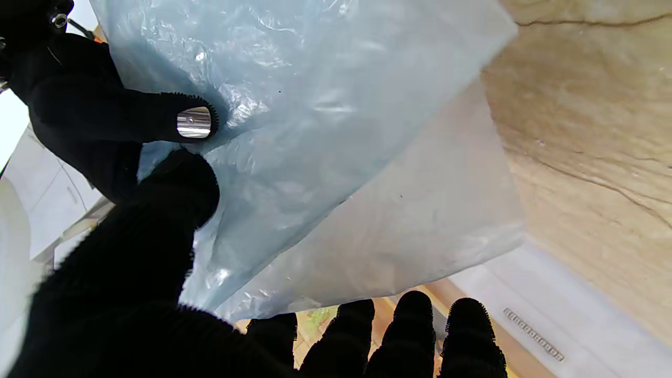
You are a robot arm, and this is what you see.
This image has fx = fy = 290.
Okay, point [611, 195] versus point [532, 306]: which one's closer to the camera?
point [611, 195]
Which one is farther, camera-wise: point [612, 328] or point [119, 16]?
That's point [612, 328].
quick q: point [650, 96] under 0.076 metres from the cam?
No
Depth to point [546, 269], please.
Point [546, 269] sits about 0.385 metres away.
Checking: how far is point [584, 317] from my camera right now?
It's about 0.356 metres away.
How far off is point [546, 269] from point [532, 306]?
I'd say 0.055 metres.
